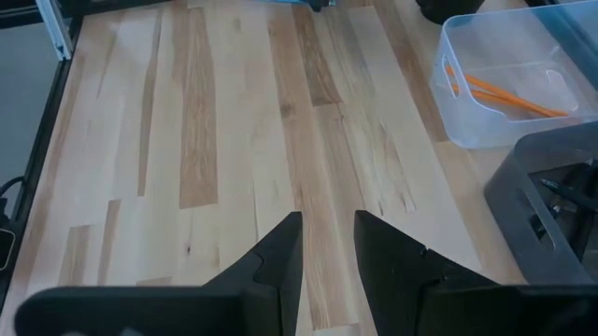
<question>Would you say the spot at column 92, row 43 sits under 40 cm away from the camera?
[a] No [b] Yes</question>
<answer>a</answer>
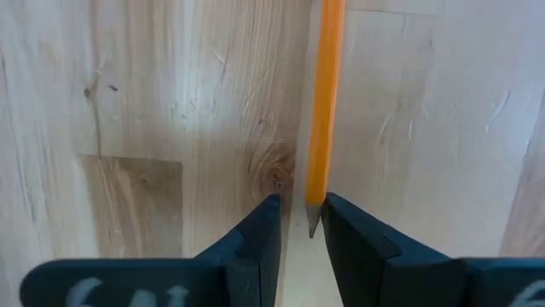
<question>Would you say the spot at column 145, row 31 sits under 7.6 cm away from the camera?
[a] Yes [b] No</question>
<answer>b</answer>
